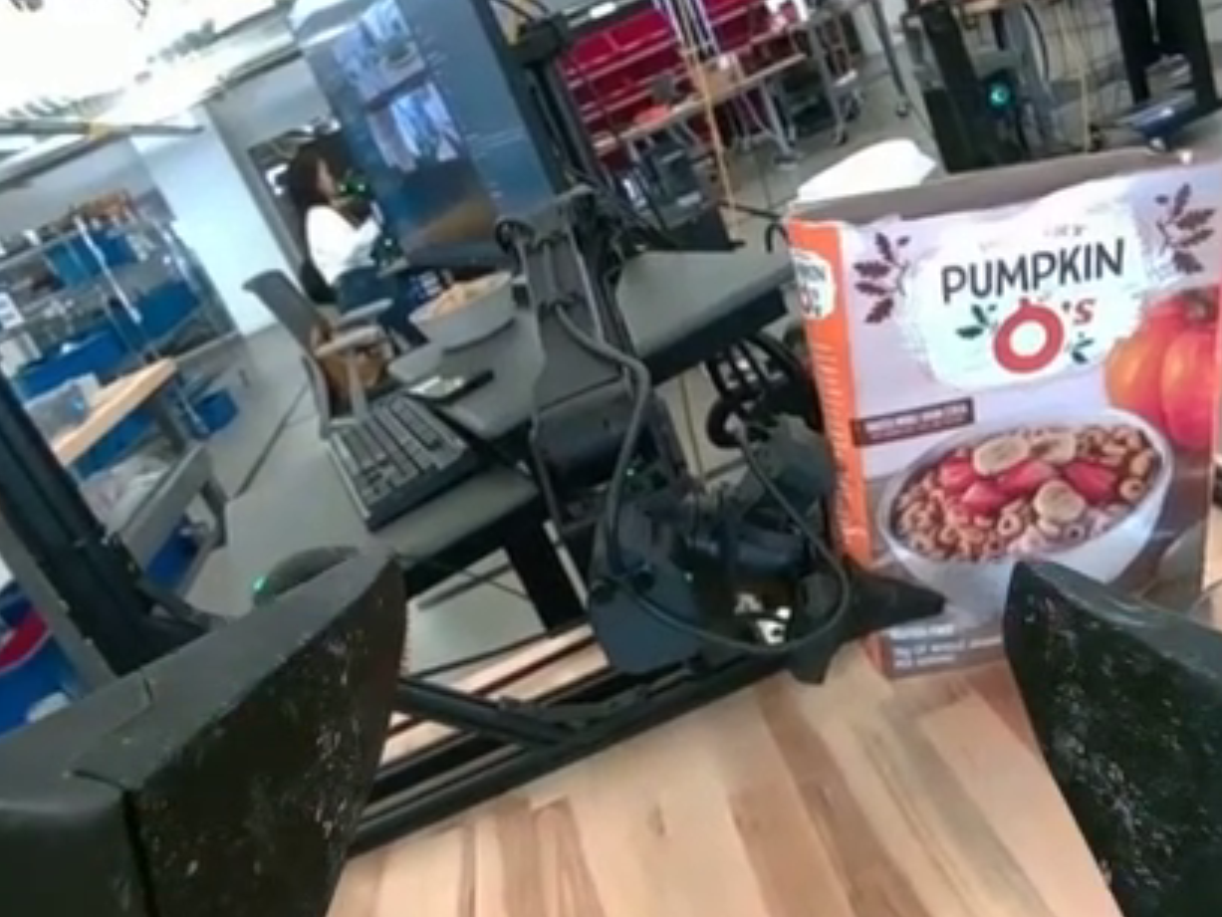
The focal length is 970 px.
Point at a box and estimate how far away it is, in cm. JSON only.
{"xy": [1017, 288], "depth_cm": 51.8}
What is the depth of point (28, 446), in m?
0.60
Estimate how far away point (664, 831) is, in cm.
64.0
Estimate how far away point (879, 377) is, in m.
0.54
